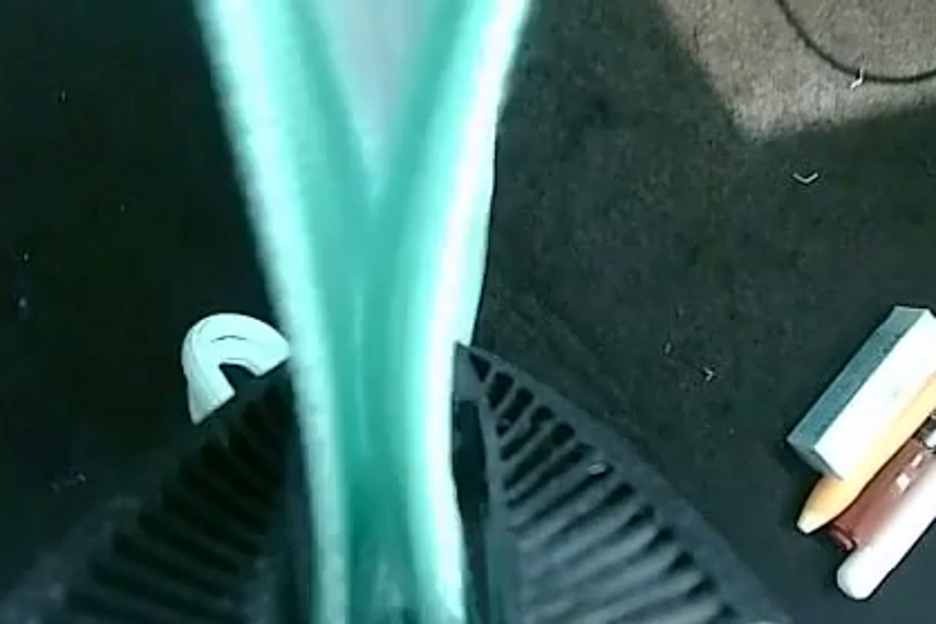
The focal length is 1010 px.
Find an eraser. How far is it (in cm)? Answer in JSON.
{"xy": [908, 345], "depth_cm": 35.1}
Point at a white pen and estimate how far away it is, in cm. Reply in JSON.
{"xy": [874, 560], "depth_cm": 34.2}
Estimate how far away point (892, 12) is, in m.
0.37
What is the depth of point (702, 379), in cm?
34.3
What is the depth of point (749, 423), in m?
0.35
